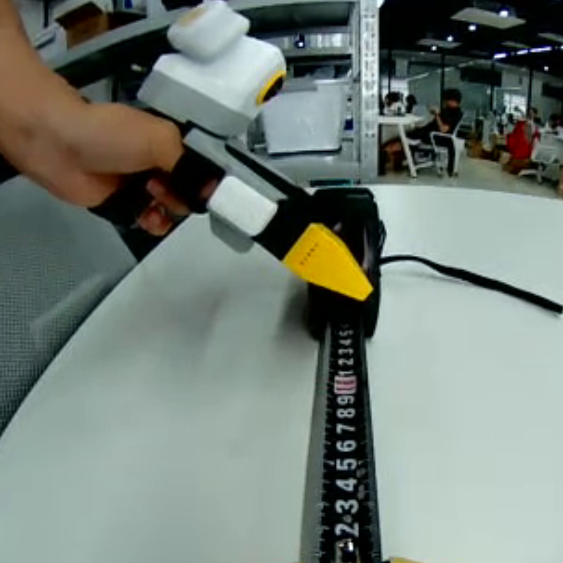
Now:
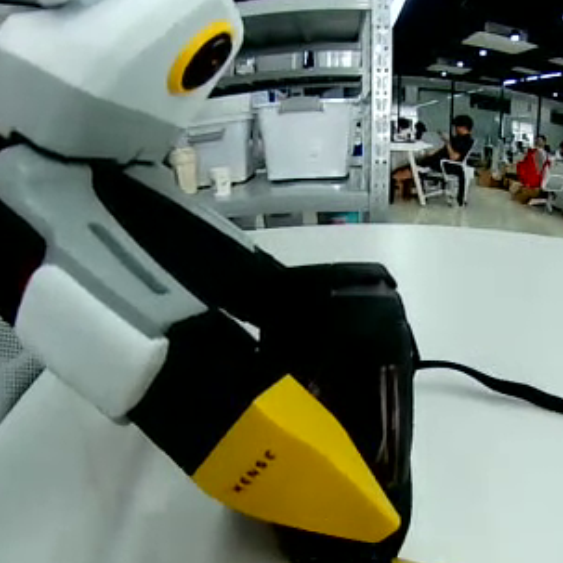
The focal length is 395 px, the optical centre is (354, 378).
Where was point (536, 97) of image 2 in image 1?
[526, 70]
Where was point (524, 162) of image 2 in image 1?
[514, 134]
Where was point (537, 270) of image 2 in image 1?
[491, 214]
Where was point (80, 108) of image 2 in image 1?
[229, 115]
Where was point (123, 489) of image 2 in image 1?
[204, 327]
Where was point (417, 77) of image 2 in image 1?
[407, 51]
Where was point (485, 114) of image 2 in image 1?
[476, 87]
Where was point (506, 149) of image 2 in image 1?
[497, 121]
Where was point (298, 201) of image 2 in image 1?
[294, 171]
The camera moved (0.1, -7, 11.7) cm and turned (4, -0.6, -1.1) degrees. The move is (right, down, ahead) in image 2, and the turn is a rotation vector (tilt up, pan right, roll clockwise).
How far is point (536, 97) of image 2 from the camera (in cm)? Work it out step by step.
Same point in image 1: (526, 70)
Lens distortion: too large to triangulate
Depth by eye ≈ 431.7 cm
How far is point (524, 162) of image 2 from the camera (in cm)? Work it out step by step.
Same point in image 1: (514, 134)
Lens distortion: too large to triangulate
Depth by eye ≈ 406.4 cm
